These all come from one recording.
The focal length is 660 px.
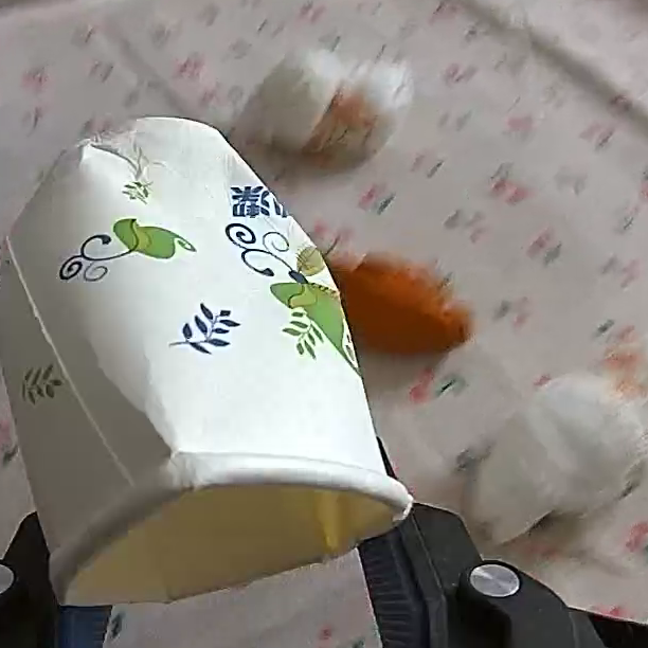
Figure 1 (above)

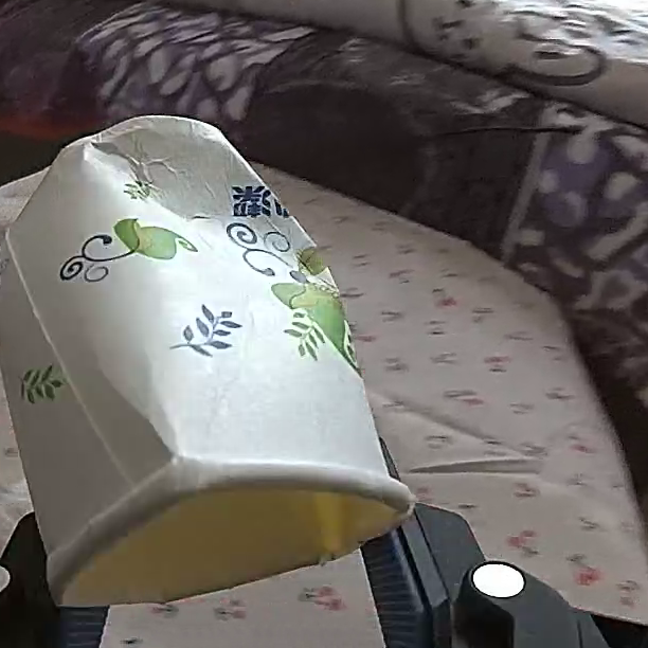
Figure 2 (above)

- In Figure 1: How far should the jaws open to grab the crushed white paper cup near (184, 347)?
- 4.9 centimetres
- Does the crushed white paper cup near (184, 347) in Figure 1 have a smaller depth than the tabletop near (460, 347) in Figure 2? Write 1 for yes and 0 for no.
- 1
